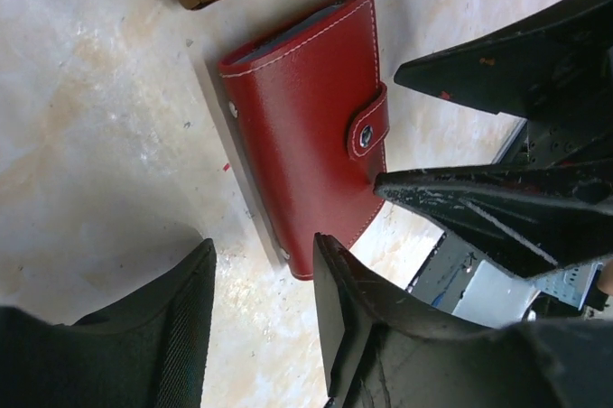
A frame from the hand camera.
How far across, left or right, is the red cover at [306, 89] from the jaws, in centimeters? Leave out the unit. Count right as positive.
+1.3

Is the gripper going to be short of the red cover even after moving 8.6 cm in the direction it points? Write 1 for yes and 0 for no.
0

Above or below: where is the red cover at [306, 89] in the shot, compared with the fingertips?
above

